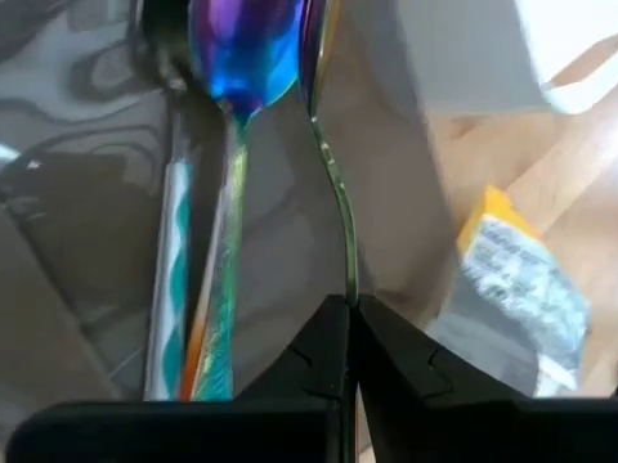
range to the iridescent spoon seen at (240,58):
13.3 centimetres
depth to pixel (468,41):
14.3 centimetres
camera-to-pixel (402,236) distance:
21.1 centimetres
